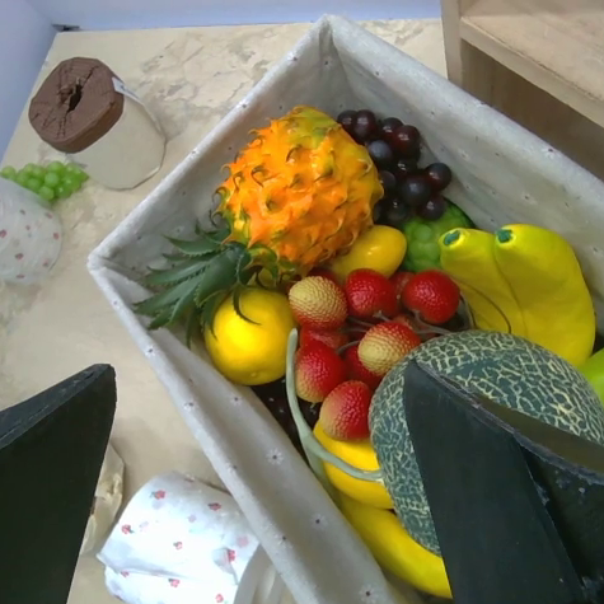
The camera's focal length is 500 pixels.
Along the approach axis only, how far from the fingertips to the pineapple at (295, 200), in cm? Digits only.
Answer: 16.2
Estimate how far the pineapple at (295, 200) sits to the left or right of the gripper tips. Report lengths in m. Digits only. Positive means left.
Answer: -0.021
